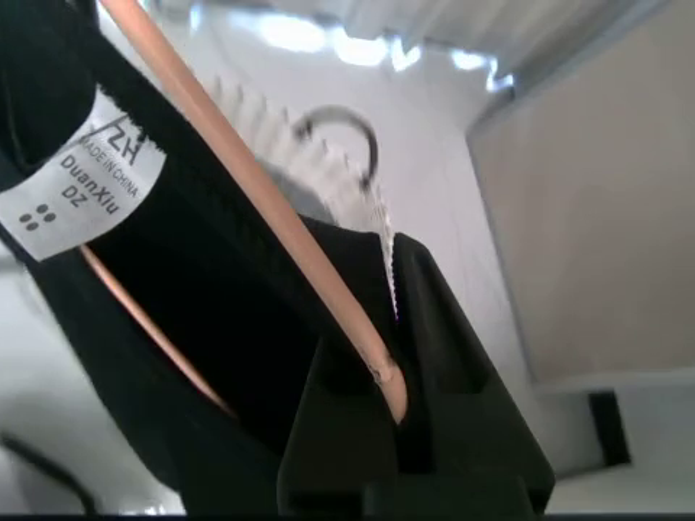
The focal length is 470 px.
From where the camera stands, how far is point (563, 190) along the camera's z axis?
1227mm

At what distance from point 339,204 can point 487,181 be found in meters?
0.768

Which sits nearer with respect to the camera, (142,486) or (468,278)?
(142,486)

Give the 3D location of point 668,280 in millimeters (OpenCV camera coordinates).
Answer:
(699, 43, 1018)

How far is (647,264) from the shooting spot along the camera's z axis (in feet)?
3.460

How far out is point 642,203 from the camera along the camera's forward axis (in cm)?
106.1

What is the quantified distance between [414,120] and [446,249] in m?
0.411

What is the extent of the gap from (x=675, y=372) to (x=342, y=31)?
1247 mm

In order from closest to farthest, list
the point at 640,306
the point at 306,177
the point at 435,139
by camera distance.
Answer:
1. the point at 306,177
2. the point at 640,306
3. the point at 435,139

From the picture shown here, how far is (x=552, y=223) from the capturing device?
1259 millimetres

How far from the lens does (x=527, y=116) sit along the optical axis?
1317mm

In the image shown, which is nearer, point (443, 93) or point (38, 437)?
point (38, 437)

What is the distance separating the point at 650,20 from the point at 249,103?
93.0 cm

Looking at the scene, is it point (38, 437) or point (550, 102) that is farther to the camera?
point (550, 102)

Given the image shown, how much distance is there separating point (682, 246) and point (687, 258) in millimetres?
26

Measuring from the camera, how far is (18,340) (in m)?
0.883

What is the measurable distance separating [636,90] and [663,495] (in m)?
0.943

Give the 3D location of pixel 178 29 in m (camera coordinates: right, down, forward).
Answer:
(-0.436, -0.596, 1.195)

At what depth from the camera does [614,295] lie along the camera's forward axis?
112.0cm

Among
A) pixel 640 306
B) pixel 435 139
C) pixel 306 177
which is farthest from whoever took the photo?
pixel 435 139

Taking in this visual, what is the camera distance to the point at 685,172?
98.3 centimetres

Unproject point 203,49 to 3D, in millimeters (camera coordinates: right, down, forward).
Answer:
(-376, -548, 1207)

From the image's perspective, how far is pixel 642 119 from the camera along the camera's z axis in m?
1.056
